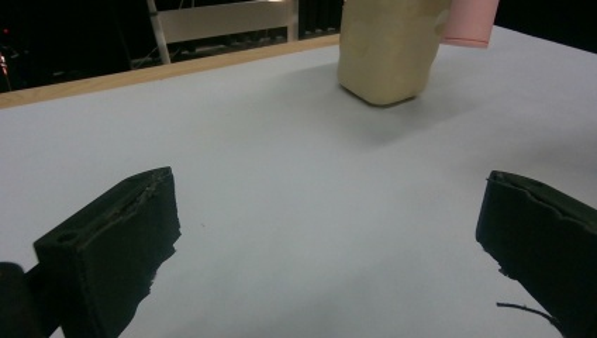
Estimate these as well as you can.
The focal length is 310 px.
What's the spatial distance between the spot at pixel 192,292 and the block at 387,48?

About 255 mm.

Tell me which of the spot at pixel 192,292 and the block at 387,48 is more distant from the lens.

The block at 387,48.

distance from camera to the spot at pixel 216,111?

About 314 mm.

